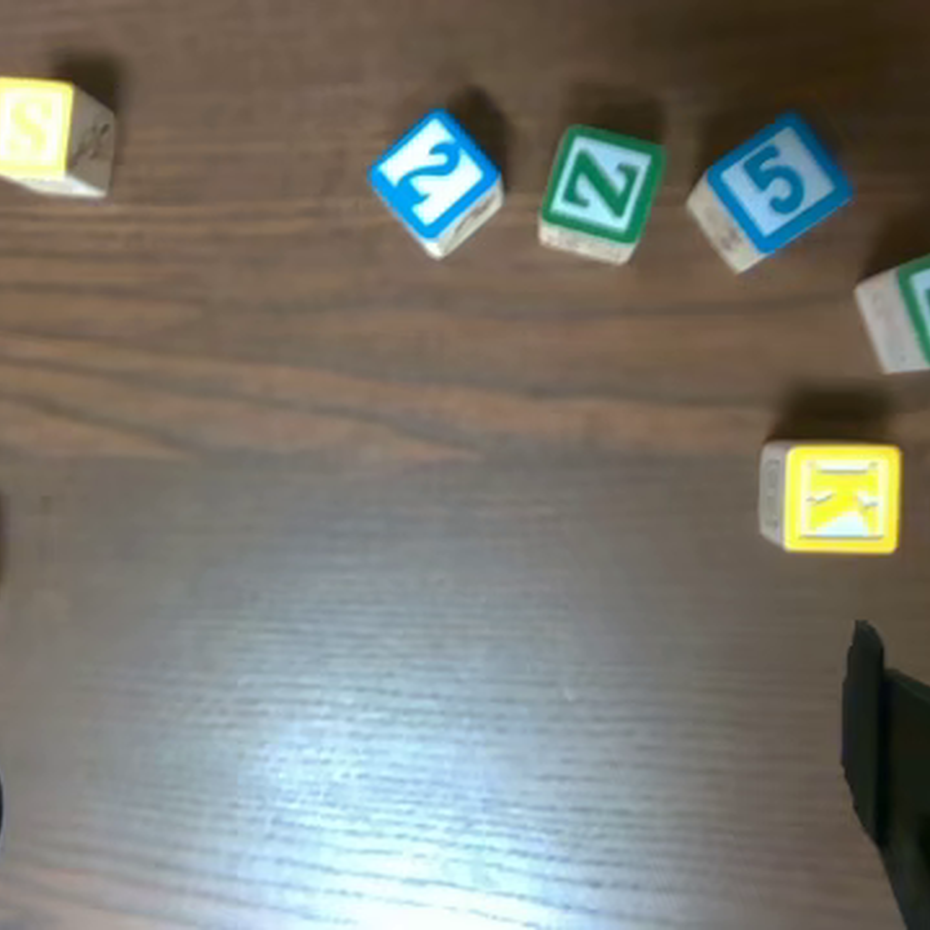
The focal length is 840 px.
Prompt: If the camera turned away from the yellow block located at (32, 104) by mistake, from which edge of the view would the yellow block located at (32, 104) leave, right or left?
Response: left

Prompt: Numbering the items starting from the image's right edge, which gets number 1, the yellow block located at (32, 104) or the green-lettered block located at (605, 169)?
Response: the green-lettered block

